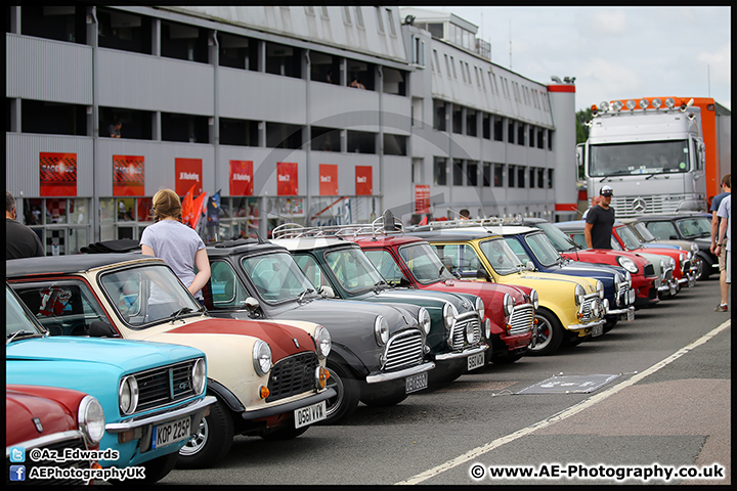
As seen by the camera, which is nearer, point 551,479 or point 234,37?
point 551,479

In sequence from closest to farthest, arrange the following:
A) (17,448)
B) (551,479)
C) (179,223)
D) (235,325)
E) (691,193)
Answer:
(17,448) → (551,479) → (235,325) → (179,223) → (691,193)

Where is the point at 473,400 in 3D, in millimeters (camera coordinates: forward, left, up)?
(9969, -1139, -1684)

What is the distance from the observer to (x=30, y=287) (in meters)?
7.28

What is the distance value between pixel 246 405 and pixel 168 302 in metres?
1.33

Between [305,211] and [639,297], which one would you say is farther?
[305,211]

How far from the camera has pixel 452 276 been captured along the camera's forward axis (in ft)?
41.7

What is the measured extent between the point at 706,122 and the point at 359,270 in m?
21.8

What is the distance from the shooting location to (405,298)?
10461mm

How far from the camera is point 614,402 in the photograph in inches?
354

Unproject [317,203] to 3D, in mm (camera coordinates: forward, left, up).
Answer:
(40188, 2218, 1859)

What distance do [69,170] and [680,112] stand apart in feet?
60.4

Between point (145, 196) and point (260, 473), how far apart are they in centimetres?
2559

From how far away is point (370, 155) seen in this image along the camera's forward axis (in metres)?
44.1

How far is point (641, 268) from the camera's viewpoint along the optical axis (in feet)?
56.2

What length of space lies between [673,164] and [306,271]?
19081 mm

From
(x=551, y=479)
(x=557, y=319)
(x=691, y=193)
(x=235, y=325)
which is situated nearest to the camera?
(x=551, y=479)

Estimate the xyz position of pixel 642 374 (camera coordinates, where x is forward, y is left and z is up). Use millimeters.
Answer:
(10734, -3201, -1514)

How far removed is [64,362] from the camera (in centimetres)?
571

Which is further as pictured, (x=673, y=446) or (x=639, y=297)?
(x=639, y=297)

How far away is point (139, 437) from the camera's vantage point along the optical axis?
575cm

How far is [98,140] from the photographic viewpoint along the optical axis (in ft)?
95.2

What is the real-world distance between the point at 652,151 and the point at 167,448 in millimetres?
23291
